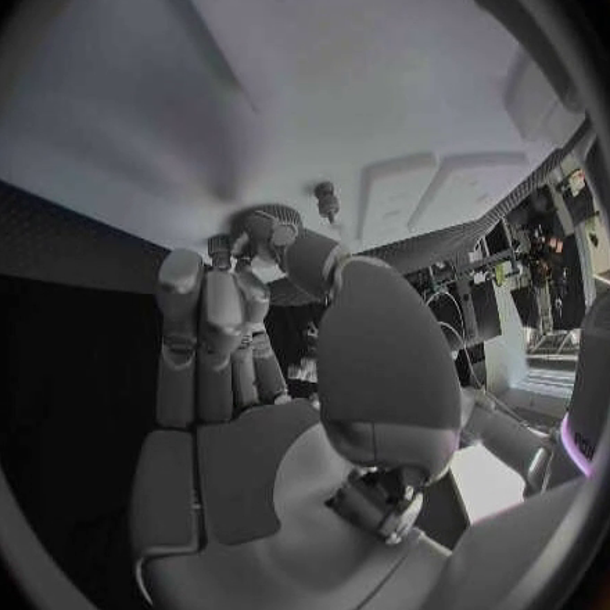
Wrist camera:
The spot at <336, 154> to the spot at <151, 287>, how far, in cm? around 24.4 cm
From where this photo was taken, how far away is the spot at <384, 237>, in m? around 0.220 m
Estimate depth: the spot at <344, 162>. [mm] around 96 mm
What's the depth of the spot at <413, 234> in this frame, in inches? around 9.3 in
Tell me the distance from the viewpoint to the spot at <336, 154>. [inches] around 3.5 in
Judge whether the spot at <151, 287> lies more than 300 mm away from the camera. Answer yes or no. no
